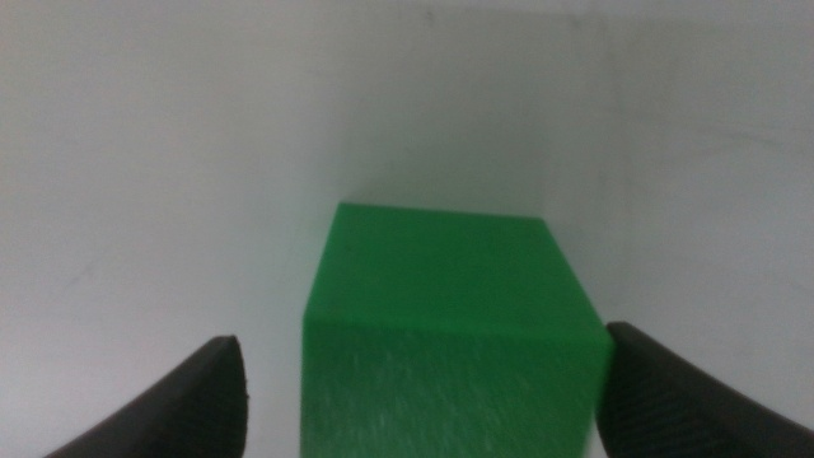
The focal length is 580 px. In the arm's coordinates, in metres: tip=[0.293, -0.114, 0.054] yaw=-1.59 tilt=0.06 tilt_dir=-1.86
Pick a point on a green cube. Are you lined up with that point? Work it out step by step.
Green cube: at (452, 332)
Spot straight below the gripper: (425, 379)
Error right in the picture ~ 0.004 m
Error up in the picture ~ 0.021 m
Picture right, in the arm's axes = (cos(yaw), sin(yaw)) = (cos(-1.59), sin(-1.59)) = (-0.019, -1.000)
Picture up, in the arm's axes = (-sin(yaw), cos(yaw)) = (1.000, -0.019)
Move = error right * picture right + error up * picture up = 0.004 * (-0.019, -1.000) + 0.021 * (1.000, -0.019) = (0.021, -0.004) m
Target = tip + move = (0.293, -0.114) + (0.021, -0.004) = (0.314, -0.118) m
Distance to move = sqrt(0.021**2 + (-0.004)**2) = 0.021 m
Lined up (within 0.02 m)? 0.021 >= 0.02, so no
